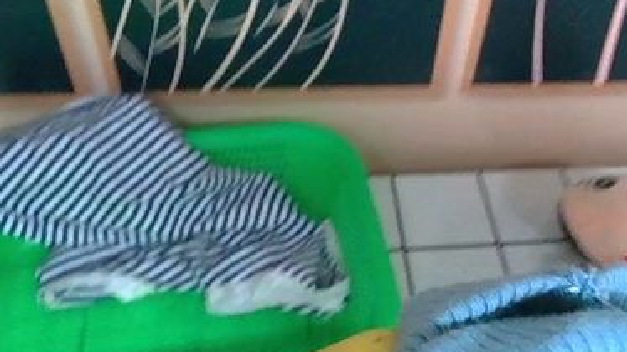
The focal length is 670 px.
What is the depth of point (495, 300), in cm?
8.3
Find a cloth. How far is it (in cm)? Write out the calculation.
Location: (99, 181)
Edges: (127, 299), (134, 97)
Size in pixels = sqrt((134 - 127)^2 + (299 - 97)^2) = 202 px
True size: about 18.3 cm
Depth = focal length * true size / size in pixels = 670 * 18.3 / 202 = 60.7 cm
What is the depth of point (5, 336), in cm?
56.9
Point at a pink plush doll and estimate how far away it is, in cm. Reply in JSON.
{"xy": [617, 218], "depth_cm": 62.2}
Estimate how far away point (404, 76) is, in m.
0.671
